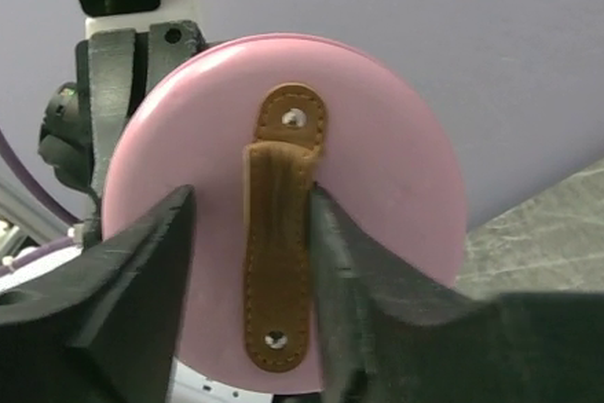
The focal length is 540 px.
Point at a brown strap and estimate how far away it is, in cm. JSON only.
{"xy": [278, 244], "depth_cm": 14.1}
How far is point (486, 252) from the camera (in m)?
0.69
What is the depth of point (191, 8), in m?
0.28
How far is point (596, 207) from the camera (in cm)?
62.9
